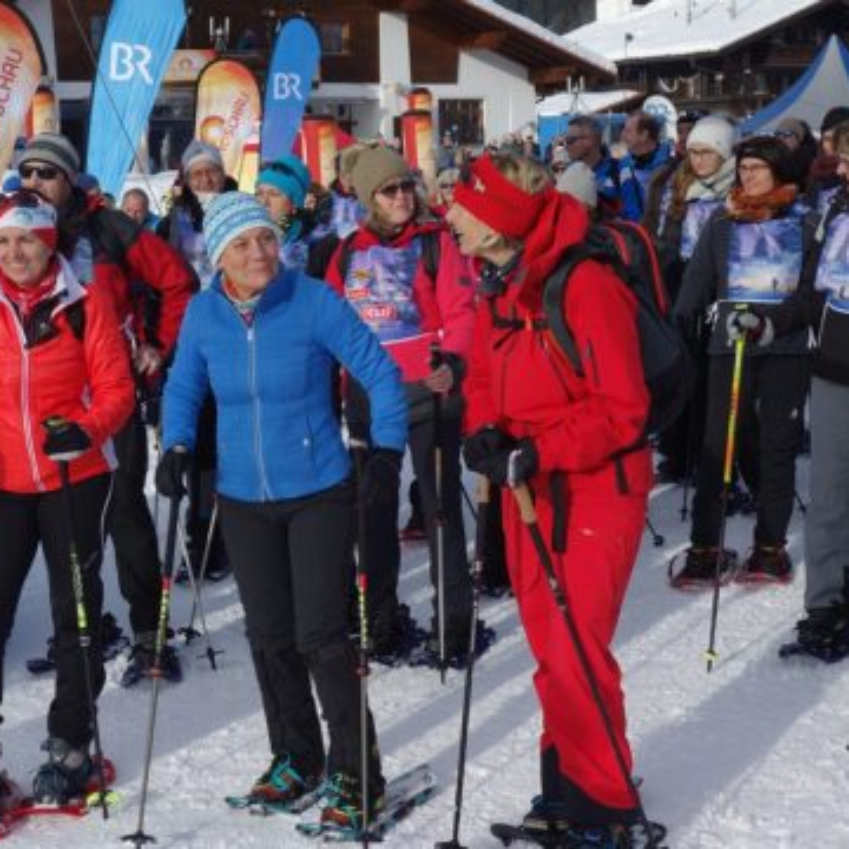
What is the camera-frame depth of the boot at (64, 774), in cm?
530.0
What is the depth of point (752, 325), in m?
6.878
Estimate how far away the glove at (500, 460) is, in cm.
482.0
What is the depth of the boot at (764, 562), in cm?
749.8
